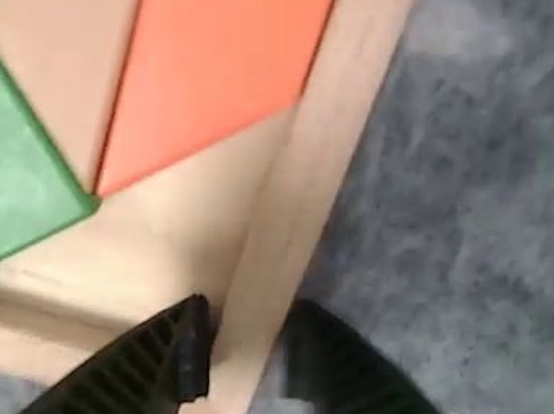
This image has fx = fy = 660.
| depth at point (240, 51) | 11 cm |
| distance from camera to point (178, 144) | 11 cm |
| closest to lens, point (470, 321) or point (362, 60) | point (362, 60) |
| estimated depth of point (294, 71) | 11 cm |
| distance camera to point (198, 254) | 13 cm |
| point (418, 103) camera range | 12 cm |
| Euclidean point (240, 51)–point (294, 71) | 1 cm |
